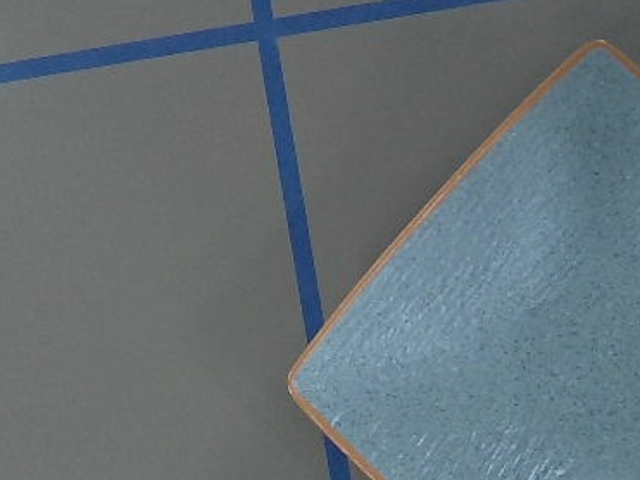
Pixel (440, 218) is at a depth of 0.351 m.
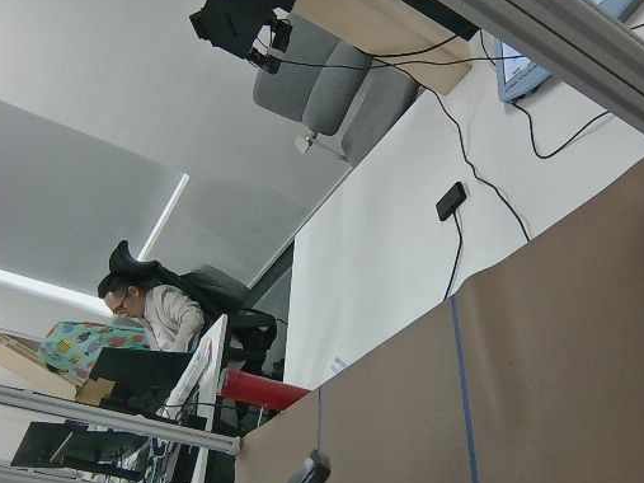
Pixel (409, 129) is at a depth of 1.434 m.
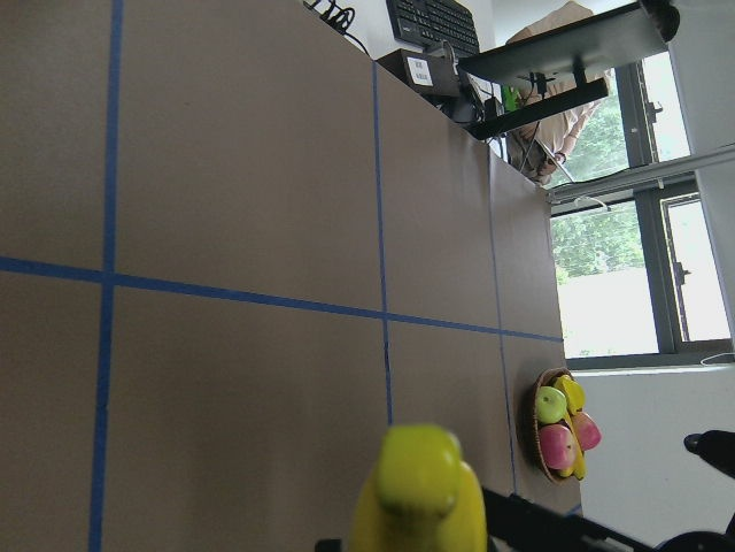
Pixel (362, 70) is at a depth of 0.748 m.
